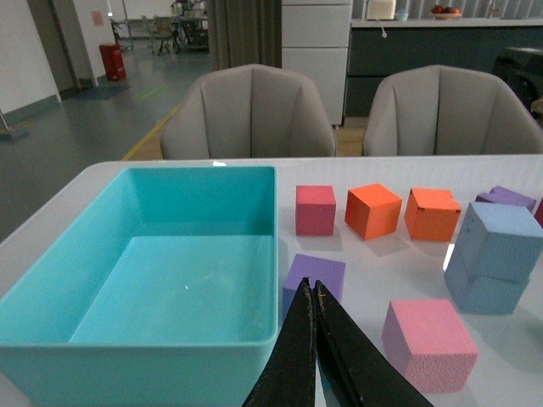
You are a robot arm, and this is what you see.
Prompt: Which of these two is further from the camera: the point at [254, 203], the point at [230, 154]?
Response: The point at [230, 154]

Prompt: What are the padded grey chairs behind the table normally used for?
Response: They are used for sitting on.

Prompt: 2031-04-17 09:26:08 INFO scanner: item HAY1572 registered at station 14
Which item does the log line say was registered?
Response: HAY1572

Prompt: what is distance of the point at [342, 354] to the camera
In mm, please. No need to be exact.
Response: Approximately 69 millimeters

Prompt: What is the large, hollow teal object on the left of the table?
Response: It is an open, empty bin.

Prompt: What's the distance from my viewpoint to the top cube at pixel [500, 240] in mm? No need to be exact.
Response: Approximately 340 millimeters

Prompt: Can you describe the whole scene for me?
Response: A white table holds an open teal bin and a scattering of coloured blocks in red, orange, purple, blue and pink. Two padded grey chairs stand behind the table, with a counter and a hallway in the background. Dark gripper fingers reach in from the bottom of the view.

